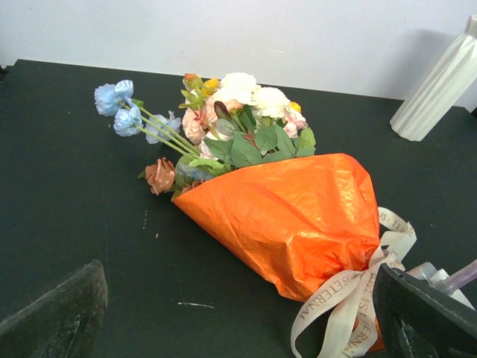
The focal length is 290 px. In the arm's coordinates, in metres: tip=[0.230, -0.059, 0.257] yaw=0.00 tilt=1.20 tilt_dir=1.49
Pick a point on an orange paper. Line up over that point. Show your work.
Orange paper: pixel (299, 218)
Going straight down, the gripper lands: below the picture
Offset right in the picture ≈ 0.097 m
Offset up in the picture ≈ 0.151 m
Picture right, in the arm's axes = (cos(yaw), sin(yaw)) = (cos(0.00), sin(0.00)) = (1.000, 0.000)
Picture up, in the arm's axes = (-sin(yaw), cos(yaw)) = (0.000, 1.000)
Move = offset right × picture right + offset up × picture up = 0.097 × (1.000, 0.000) + 0.151 × (0.000, 1.000) = (0.097, 0.151) m
New position = tip + move = (0.230, -0.059) + (0.097, 0.151) = (0.327, 0.092) m
Length of the move = √(0.097² + 0.151²) = 0.179 m
Lined up to begin with (within 0.02 m)? 0.179 ≥ 0.02, so no
